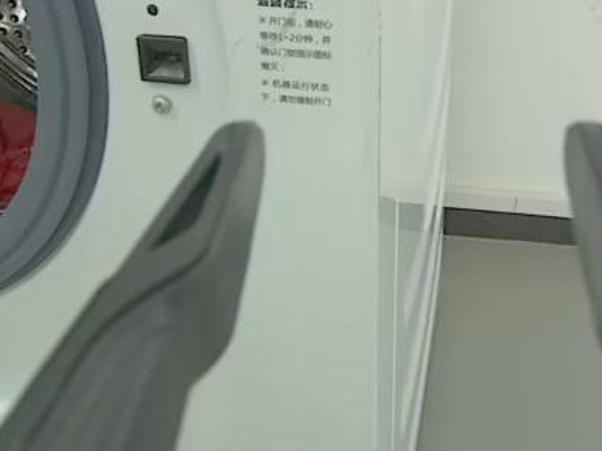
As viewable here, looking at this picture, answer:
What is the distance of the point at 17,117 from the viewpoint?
756 mm

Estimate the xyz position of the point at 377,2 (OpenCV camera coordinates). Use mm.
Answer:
(29, -86, 287)

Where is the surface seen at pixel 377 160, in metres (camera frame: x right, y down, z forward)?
(0.032, -0.028, 0.326)

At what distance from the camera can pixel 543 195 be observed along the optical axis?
98.4cm

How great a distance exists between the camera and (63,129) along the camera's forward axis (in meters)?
0.379

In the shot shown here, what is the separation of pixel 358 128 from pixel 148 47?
10.3cm

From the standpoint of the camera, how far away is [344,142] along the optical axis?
1.061ft

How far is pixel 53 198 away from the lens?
40.4 cm

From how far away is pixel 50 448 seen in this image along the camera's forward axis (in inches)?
2.74

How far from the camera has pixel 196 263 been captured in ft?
0.287

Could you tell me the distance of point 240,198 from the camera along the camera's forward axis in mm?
99

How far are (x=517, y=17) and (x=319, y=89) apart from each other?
0.644 m

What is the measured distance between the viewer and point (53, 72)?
0.359 meters

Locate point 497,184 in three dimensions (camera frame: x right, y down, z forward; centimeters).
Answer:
(25.9, -5.4, 99.8)
